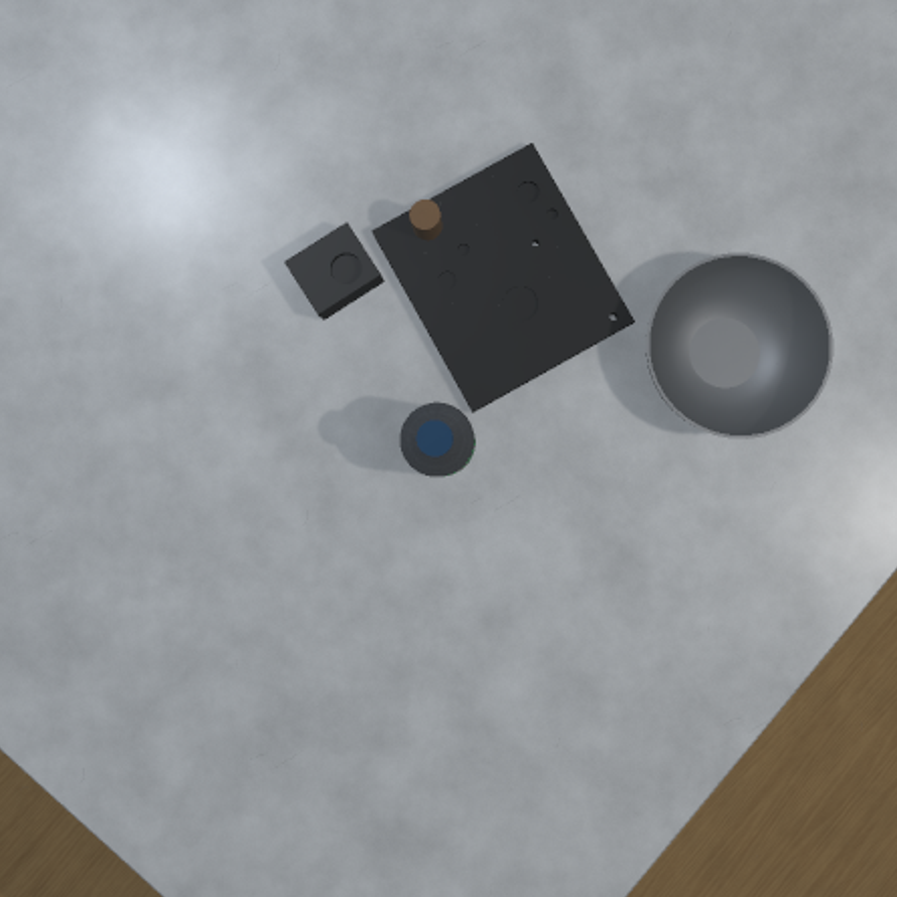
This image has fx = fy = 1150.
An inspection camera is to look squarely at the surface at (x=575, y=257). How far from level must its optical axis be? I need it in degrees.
90
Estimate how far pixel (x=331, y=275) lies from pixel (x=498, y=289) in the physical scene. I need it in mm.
156
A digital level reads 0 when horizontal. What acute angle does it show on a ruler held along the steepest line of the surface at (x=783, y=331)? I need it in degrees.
44
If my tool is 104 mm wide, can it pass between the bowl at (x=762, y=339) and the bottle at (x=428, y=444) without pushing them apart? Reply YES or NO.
YES
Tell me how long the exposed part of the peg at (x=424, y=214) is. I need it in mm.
49
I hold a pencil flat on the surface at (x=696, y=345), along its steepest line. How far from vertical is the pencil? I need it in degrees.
87
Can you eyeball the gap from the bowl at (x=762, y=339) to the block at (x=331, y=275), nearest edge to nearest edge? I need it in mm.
248
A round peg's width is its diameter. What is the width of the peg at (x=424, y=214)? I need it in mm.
28
